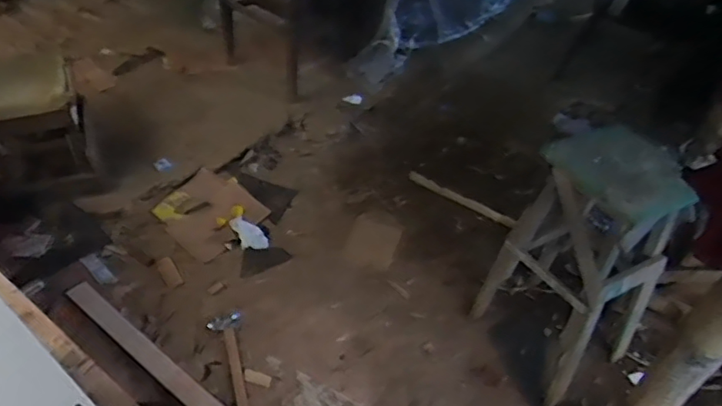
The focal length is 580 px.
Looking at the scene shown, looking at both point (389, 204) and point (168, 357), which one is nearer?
point (168, 357)

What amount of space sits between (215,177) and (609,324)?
143.5 cm

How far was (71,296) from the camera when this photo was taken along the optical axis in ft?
5.932

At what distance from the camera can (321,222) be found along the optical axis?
2.129 m

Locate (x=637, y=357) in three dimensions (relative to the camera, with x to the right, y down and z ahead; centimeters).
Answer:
(84.7, 47.5, 175.0)

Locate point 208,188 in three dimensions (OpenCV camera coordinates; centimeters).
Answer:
(-55.4, -5.2, 211.4)

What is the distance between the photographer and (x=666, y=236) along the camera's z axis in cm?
145.6

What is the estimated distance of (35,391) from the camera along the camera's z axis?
14.56 inches

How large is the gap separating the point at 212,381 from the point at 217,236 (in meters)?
0.543

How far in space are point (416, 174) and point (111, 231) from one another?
44.23 inches

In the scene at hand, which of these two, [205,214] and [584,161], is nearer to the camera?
[584,161]

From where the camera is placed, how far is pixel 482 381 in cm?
167.9

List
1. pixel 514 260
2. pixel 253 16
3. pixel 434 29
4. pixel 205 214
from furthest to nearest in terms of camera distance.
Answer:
1. pixel 434 29
2. pixel 253 16
3. pixel 205 214
4. pixel 514 260

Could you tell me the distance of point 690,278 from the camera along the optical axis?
5.270ft

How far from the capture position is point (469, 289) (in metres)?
1.962

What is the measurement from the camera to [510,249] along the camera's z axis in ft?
5.199

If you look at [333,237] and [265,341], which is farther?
[333,237]

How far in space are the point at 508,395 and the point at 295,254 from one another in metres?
0.835

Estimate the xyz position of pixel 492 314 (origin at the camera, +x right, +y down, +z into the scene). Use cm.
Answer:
(42.0, 35.6, 184.1)

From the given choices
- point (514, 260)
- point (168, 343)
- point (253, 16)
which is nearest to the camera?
point (514, 260)

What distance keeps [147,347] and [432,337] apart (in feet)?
2.815

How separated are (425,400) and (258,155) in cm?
118.0

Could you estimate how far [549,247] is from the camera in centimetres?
180.0
